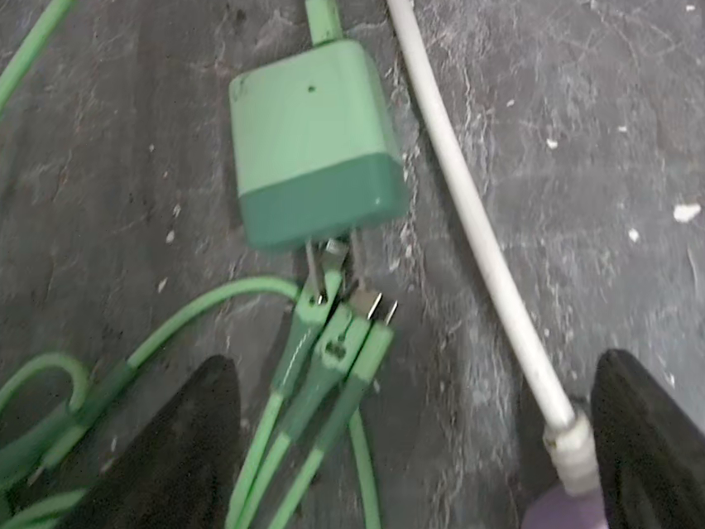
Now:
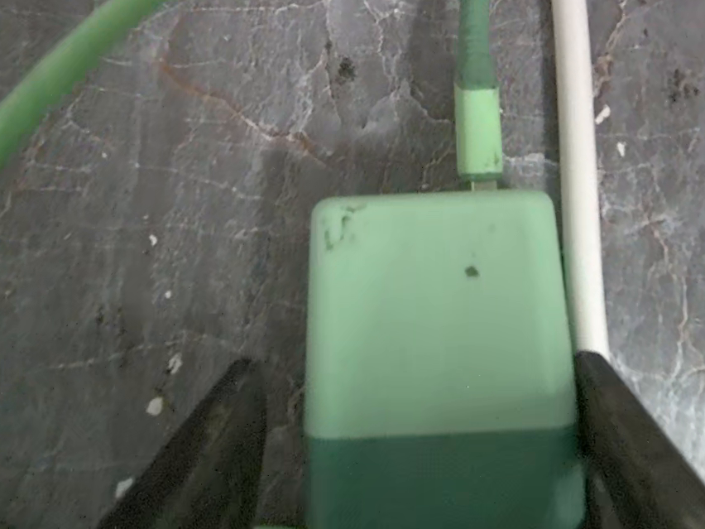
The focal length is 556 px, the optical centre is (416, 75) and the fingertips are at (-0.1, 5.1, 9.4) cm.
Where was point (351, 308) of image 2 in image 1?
[250, 125]
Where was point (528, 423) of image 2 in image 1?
[353, 154]
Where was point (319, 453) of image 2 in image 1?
[246, 201]
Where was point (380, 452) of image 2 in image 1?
[277, 191]
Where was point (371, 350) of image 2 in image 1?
[263, 142]
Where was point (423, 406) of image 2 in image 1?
[296, 161]
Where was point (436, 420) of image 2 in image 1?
[304, 166]
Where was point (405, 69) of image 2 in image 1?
[274, 3]
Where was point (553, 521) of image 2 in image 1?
[378, 205]
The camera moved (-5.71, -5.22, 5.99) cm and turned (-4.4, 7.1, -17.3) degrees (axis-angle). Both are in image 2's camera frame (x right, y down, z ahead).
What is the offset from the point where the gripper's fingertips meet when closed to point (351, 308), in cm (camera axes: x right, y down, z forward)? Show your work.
Same point in image 1: (250, 125)
Lens distortion: small
With the camera's turn undone = (250, 125) rotated by (4.4, -7.1, 17.3) degrees = (171, 19)
Shift in y = 19 - 308 = -289 px
Pixels from centre = 19 - 75 = -56 px
Depth = (focal length * move down - pixels from centre * move ahead) / shift = (556 * (-5.22) - (-56) * 5.99) / (-289) = (-2902.32 - (-335.44)) / (-289) = -2566.88 / (-289) = 8.9 cm
Right of the camera: about -1.0 cm
Down from the camera: about 3.5 cm
From the fingertips = (right, down, depth) - fingertips = (-1.0, 3.5, 8.9) - (-0.1, 5.1, 9.4) = (-0.9, -1.6, -0.5) cm
Between the fingers? maybe
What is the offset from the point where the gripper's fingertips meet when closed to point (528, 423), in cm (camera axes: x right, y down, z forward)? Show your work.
Same point in image 1: (353, 154)
Lens distortion: small
With the camera's turn undone = (353, 154) rotated by (4.4, -7.1, 17.3) degrees = (269, 80)
Shift in y = 80 - 423 = -343 px
Pixels from centre = 80 - 75 = 5 px
Depth = (focal length * move down - pixels from centre * move ahead) / shift = (556 * (-5.22) - 5 * 5.99) / (-343) = (-2902.32 - 29.95) / (-343) = -2932.27 / (-343) = 8.5 cm
Right of the camera: about 1.7 cm
Down from the camera: about 5.0 cm
From the fingertips = (right, down, depth) - fingertips = (1.7, 5.0, 8.5) - (-0.1, 5.1, 9.4) = (1.8, -0.1, -0.9) cm
Between the fingers? yes
